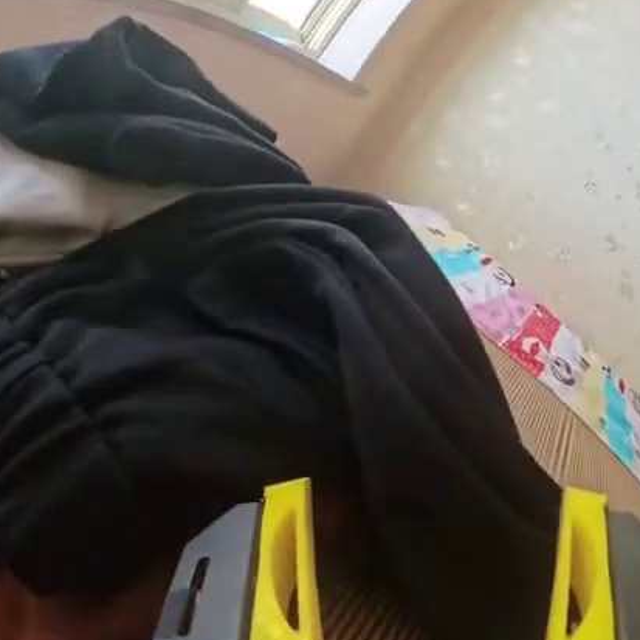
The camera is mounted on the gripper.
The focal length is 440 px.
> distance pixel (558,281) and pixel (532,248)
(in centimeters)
They're about 16.2 cm apart.
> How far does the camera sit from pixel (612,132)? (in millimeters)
Maybe 1399 mm.
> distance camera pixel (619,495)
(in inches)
Approximately 28.8 in.
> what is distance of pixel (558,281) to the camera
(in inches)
It's roughly 61.2 in from the lens.
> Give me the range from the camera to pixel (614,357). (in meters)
Looks like 1.458 m.
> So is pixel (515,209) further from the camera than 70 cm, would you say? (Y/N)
Y
